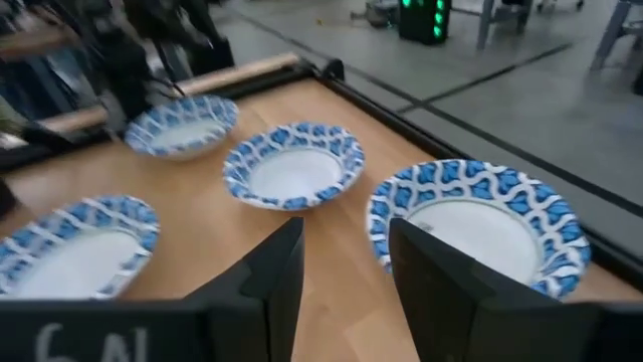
Does the blue-and-white patterned paper bowl located at (487, 209) sit on the left-hand side of the gripper in this picture?
Answer: no
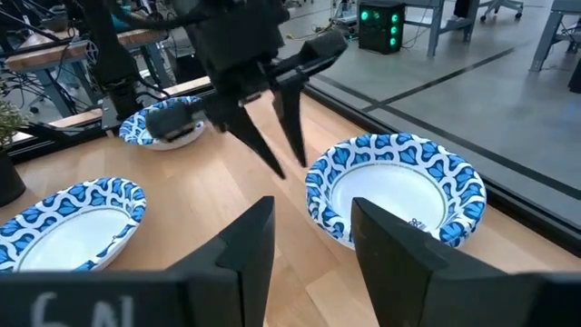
Does the blue-and-white patterned paper bowl located at (394, 169) sit on the left-hand side of the gripper in this picture?
Answer: no
